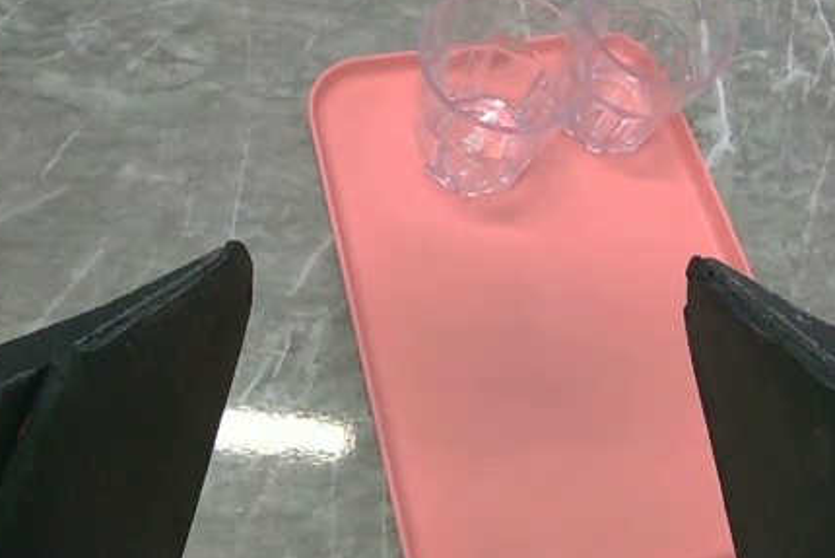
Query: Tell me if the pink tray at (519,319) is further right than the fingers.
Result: yes
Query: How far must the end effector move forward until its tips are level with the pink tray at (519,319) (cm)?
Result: 11.6 centimetres
